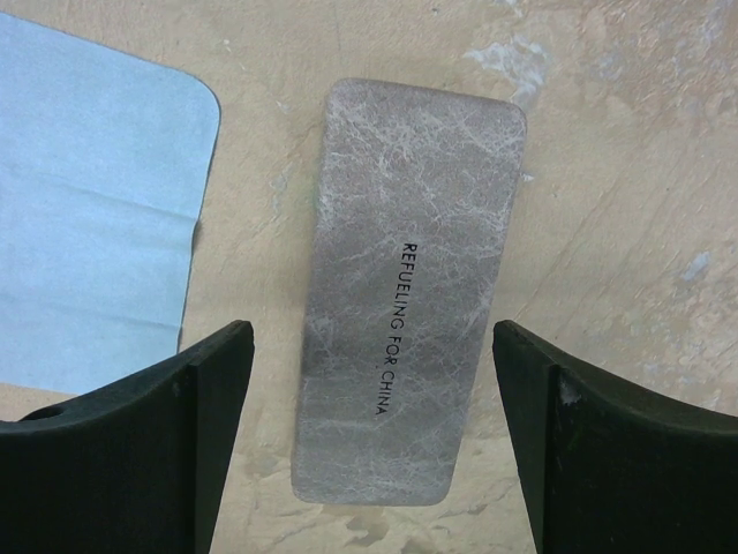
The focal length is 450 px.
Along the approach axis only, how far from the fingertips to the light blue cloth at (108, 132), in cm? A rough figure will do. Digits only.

6

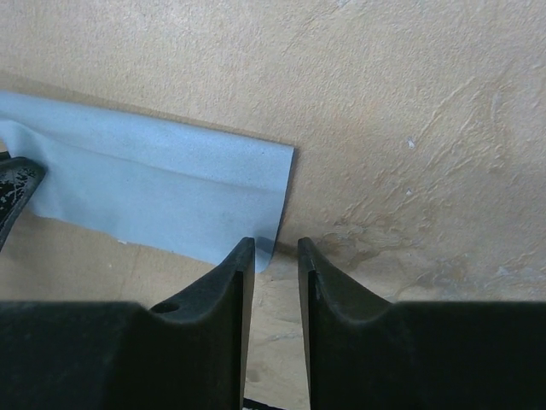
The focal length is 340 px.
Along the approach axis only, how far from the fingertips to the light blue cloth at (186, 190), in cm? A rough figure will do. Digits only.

2

